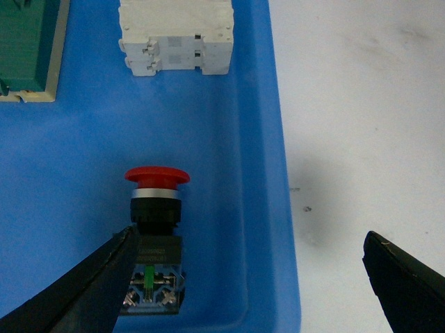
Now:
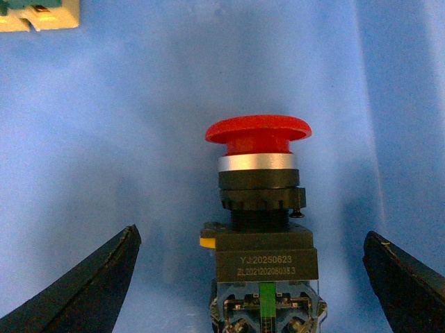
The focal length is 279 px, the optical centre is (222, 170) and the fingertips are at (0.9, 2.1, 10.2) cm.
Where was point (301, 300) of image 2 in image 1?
[169, 278]
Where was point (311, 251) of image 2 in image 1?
[177, 247]
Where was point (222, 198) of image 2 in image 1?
[131, 214]
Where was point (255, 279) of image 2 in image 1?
[142, 262]
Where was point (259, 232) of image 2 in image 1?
[150, 235]
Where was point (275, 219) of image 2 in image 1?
[162, 228]
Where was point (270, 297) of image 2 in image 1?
[150, 275]
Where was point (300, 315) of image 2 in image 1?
[168, 287]
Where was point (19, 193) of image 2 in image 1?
out of view
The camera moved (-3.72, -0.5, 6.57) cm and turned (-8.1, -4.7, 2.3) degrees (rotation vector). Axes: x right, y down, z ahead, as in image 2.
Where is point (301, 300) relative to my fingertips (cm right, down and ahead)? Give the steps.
Same point in image 1: (169, 278)
Lens distortion: small
Corrected for the turn = (169, 278) rotated by (8.1, 4.7, -2.3) degrees = (198, 235)
Disparity in x = 198 - 301 = -103 px
Pixels from centre = 198 - 222 = -24 px
Depth = (focal length * move right - pixels from centre * move ahead) / disparity = (279 * (-3.72) - (-24) * 6.57) / (-103) = (-1037.88 - (-157.68)) / (-103) = -880.2 / (-103) = 8.5 cm
Right of the camera = (x - centre x) * depth / focal length = (301 - 222) * 8.5 / 279 = 2.4 cm
Down from the camera = (y - centre y) * depth / focal length = (300 - 170) * 8.5 / 279 = 4.0 cm
From the fingertips = (right, down, depth) - fingertips = (2.4, 4.0, 8.5) - (0.9, 2.1, 10.2) = (1.5, 1.9, -1.7) cm
Between the fingers? yes
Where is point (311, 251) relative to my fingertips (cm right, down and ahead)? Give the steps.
Same point in image 1: (177, 247)
Lens distortion: small
Corrected for the turn = (177, 247) rotated by (8.1, 4.7, -2.3) degrees = (203, 207)
Disparity in x = 203 - 311 = -108 px
Pixels from centre = 203 - 222 = -19 px
Depth = (focal length * move right - pixels from centre * move ahead) / disparity = (279 * (-3.72) - (-19) * 6.57) / (-108) = (-1037.88 - (-124.83)) / (-108) = -913.05 / (-108) = 8.5 cm
Right of the camera = (x - centre x) * depth / focal length = (311 - 222) * 8.5 / 279 = 2.7 cm
Down from the camera = (y - centre y) * depth / focal length = (251 - 170) * 8.5 / 279 = 2.5 cm
From the fingertips = (right, down, depth) - fingertips = (2.7, 2.5, 8.5) - (0.9, 2.1, 10.2) = (1.8, 0.4, -1.7) cm
Between the fingers? yes
